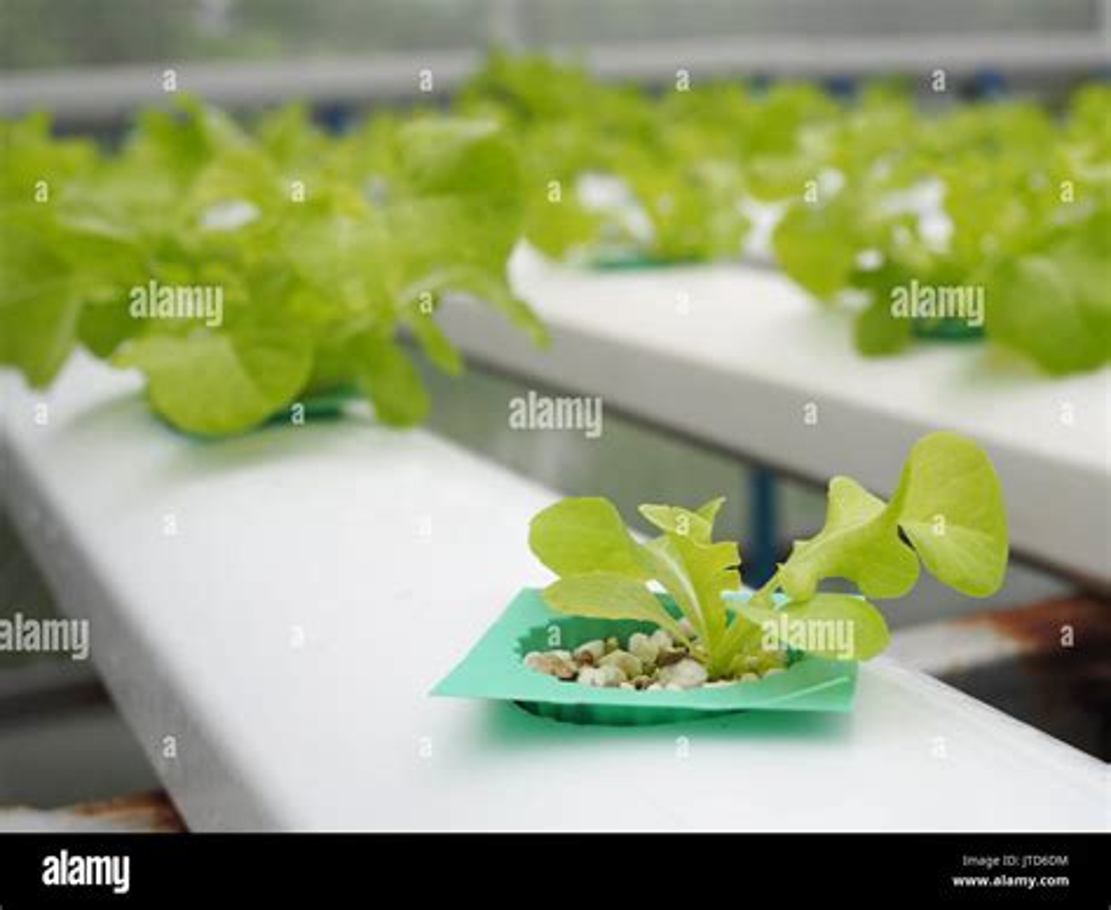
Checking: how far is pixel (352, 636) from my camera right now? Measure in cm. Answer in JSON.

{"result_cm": 46.8}

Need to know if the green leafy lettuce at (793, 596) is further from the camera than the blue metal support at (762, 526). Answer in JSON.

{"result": false}

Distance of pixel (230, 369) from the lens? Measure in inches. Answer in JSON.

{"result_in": 22.2}

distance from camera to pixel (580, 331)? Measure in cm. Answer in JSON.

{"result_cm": 70.9}

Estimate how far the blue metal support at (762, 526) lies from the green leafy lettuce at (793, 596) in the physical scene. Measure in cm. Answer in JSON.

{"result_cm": 46.4}

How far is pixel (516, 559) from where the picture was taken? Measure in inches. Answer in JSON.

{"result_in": 19.5}

